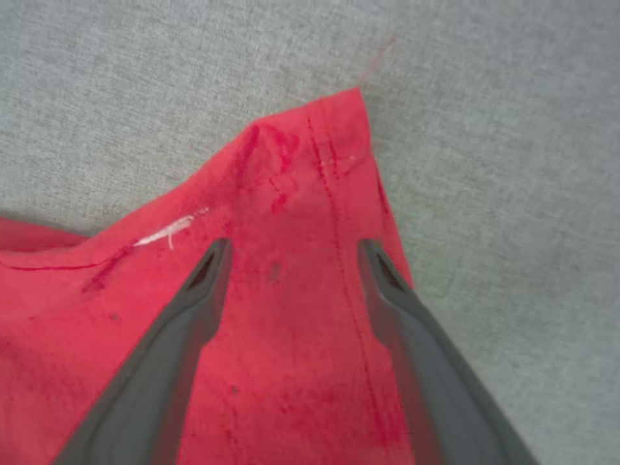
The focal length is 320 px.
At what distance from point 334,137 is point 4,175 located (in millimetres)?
138

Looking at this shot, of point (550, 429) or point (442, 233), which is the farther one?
point (550, 429)

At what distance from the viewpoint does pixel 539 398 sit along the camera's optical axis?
0.516 ft

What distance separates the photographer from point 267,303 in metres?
0.127

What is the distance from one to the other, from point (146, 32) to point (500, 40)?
0.440ft

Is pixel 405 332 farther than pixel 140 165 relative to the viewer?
No

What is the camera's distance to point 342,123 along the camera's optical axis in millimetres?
118

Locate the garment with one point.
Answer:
(136, 336)

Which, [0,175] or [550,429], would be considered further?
[550,429]

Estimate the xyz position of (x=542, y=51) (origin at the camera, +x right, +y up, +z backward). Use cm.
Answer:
(9.0, 7.0, -12.2)

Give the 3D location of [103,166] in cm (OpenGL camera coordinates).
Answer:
(-8.3, 2.7, -12.1)

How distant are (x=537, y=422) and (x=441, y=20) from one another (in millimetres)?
192

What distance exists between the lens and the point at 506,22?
0.391 feet

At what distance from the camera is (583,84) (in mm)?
126

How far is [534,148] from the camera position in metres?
0.129

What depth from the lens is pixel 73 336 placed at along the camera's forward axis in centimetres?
12.7

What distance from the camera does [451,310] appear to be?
142mm

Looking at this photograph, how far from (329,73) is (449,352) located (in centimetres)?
10.1
